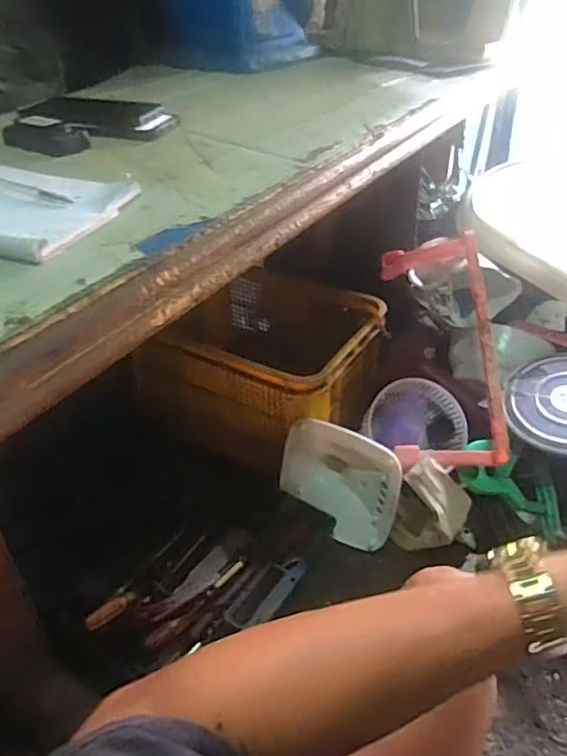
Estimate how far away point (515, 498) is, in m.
1.087
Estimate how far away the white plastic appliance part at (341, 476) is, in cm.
115.0
